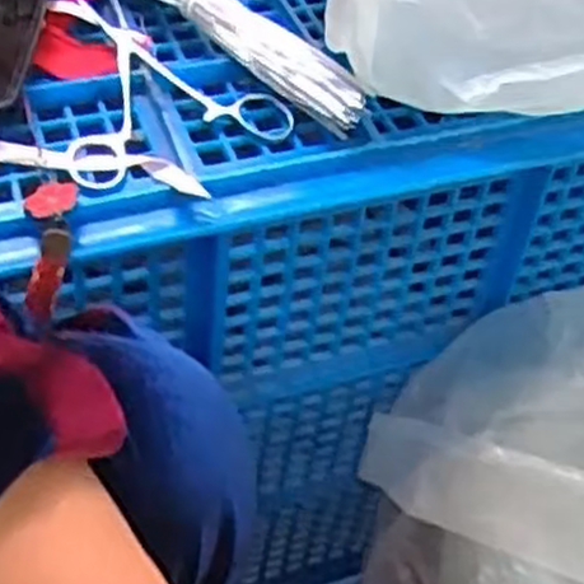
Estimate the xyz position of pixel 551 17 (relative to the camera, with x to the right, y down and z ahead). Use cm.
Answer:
(12.7, -13.4, 48.3)

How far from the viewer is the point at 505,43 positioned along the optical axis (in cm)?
49.3

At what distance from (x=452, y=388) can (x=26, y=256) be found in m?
0.262

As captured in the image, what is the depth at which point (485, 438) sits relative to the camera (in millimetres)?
515

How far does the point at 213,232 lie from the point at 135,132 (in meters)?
0.064

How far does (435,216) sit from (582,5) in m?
0.127

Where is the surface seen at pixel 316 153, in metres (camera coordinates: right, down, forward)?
(0.012, -0.066, 0.473)

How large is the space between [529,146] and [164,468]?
0.830 feet

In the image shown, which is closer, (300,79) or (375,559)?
(300,79)

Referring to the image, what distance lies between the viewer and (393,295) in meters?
0.558

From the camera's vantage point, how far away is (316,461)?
2.157 ft

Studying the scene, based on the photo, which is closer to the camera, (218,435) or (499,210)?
(218,435)

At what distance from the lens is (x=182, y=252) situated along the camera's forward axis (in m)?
0.472

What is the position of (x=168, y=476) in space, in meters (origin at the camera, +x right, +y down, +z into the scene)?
(-0.044, 0.064, 0.365)

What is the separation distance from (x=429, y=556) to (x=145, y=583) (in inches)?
11.55

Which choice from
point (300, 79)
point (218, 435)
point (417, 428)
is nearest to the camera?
point (218, 435)

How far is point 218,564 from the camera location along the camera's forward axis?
0.368 meters

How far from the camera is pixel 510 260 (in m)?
0.577

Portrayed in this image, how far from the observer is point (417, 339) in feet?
1.944

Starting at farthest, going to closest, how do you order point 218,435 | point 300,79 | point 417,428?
point 417,428 > point 300,79 > point 218,435

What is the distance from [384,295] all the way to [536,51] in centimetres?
15.4

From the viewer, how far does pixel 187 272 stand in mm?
484

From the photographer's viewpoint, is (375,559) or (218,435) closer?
(218,435)
